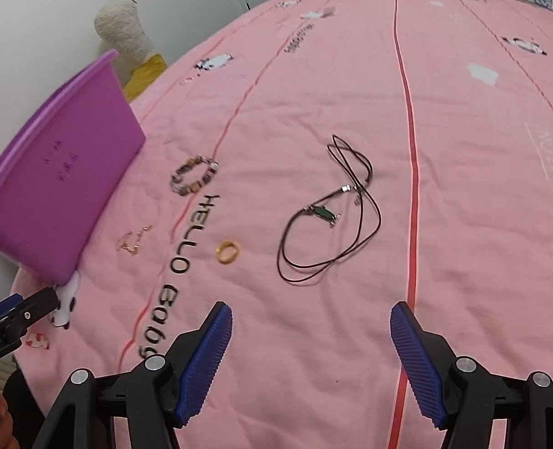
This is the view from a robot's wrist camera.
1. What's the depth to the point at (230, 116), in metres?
0.400
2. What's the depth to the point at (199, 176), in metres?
0.341
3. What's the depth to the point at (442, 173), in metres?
0.232
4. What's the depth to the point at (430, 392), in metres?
0.061
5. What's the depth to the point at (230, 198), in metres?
0.300
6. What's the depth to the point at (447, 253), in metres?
0.189
